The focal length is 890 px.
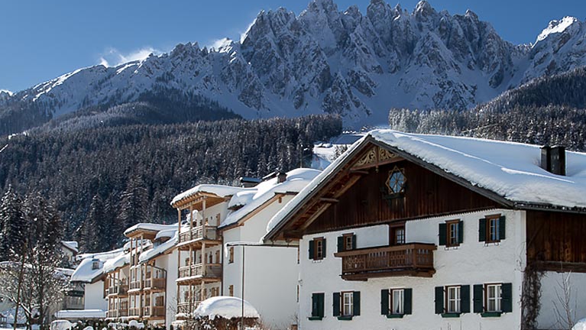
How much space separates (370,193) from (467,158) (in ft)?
19.0

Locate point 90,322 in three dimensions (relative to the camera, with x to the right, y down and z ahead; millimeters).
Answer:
(-16294, 12786, 73311)

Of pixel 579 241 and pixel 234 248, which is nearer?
pixel 579 241

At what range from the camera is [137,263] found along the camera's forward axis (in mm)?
72804

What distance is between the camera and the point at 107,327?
63.4 metres

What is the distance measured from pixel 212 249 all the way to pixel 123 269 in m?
22.8

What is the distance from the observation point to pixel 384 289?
34.7 m

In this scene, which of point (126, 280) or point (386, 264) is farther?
point (126, 280)

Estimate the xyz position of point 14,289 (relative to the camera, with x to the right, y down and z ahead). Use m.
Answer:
(-22.86, 10.35, 75.46)

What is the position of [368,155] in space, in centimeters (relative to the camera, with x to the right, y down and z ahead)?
(295, -37, 3481)

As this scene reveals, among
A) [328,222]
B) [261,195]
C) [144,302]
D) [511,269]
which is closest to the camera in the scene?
[511,269]

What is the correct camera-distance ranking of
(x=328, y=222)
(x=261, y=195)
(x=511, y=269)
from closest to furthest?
(x=511, y=269) → (x=328, y=222) → (x=261, y=195)

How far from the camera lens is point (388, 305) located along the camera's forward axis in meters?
34.4

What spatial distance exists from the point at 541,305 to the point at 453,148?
771 centimetres

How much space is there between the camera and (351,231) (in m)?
36.7

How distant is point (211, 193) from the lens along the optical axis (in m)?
58.5

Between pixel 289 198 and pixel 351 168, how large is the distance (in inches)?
701

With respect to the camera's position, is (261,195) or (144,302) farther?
(144,302)

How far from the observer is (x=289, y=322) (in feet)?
171

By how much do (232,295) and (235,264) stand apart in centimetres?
185

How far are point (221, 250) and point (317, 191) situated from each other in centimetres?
2216

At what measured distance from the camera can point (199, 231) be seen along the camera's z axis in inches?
2303

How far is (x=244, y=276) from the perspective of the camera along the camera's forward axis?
168 ft
